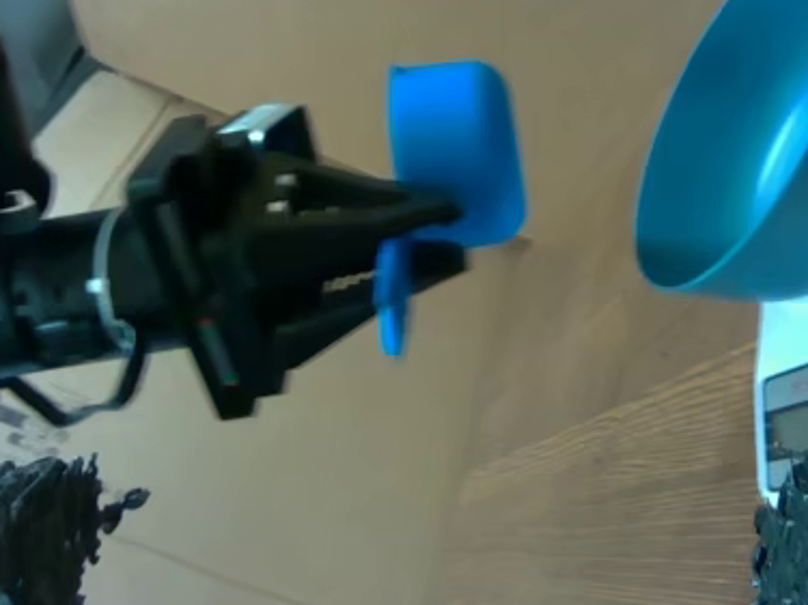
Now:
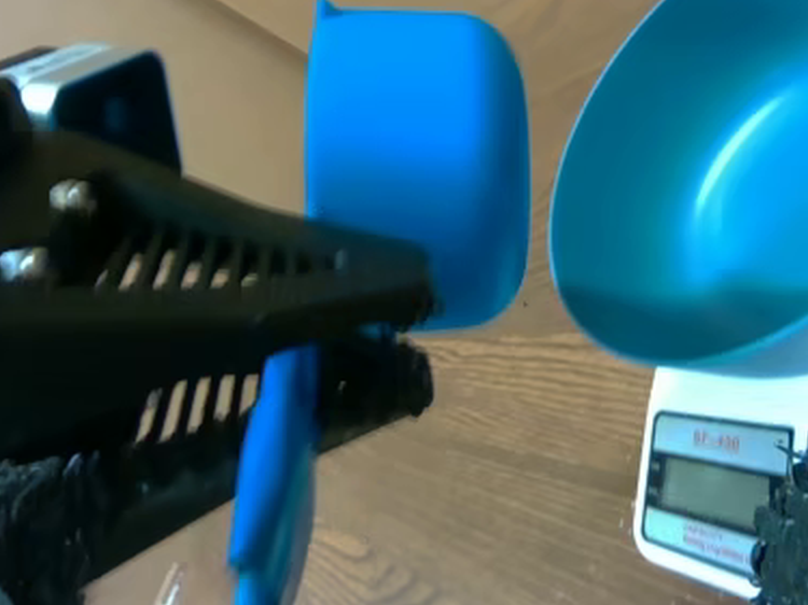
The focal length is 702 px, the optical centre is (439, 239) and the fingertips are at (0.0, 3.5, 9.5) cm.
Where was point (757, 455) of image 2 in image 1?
out of view
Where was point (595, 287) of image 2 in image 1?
[668, 241]
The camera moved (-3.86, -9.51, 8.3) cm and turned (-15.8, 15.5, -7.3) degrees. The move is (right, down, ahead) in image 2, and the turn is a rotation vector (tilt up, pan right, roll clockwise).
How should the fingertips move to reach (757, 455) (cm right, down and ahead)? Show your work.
Match in image 1: out of view, so can't triangulate
Depth by eye ≈ 26.6 cm
Right of the camera = (x - centre x) · depth / focal length = (757 - 439) · 26.6 / 702 = 12.0 cm
Down from the camera = (y - centre y) · depth / focal length = (455 - 239) · 26.6 / 702 = 8.2 cm
Offset = (right, down, depth) - fingertips = (12.0, 8.2, 26.6) - (0.0, 3.5, 9.5) = (12.0, 4.7, 17.1) cm
Between the fingers? no
